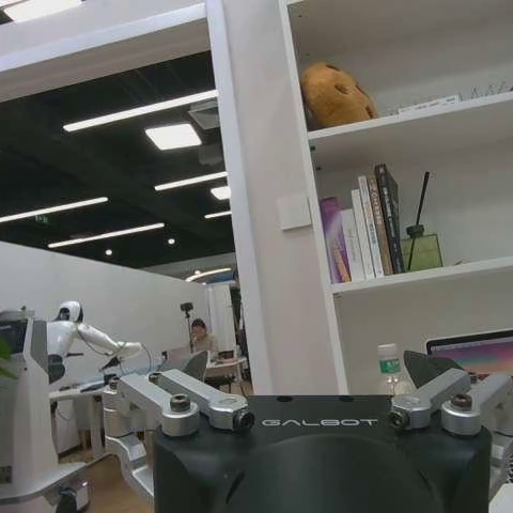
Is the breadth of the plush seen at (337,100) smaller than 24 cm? Yep
